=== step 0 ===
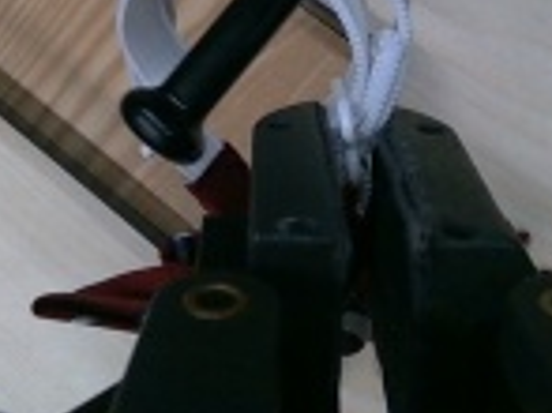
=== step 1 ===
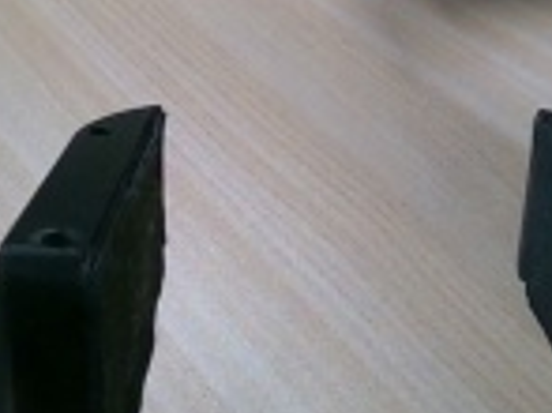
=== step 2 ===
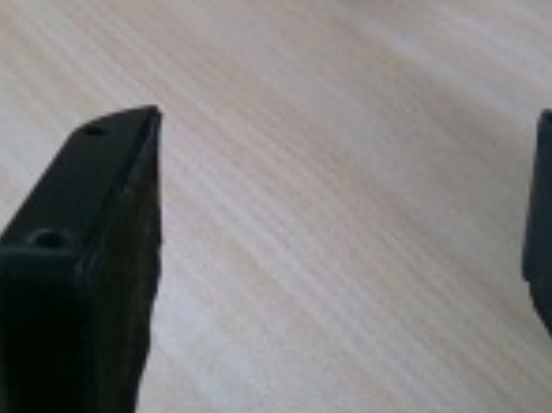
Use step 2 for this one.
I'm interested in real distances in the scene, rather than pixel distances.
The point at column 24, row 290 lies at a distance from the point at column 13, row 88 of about 15.4 cm.
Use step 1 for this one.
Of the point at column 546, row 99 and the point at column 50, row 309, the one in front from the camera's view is the point at column 50, row 309.
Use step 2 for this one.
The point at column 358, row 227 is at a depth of 17.0 cm.
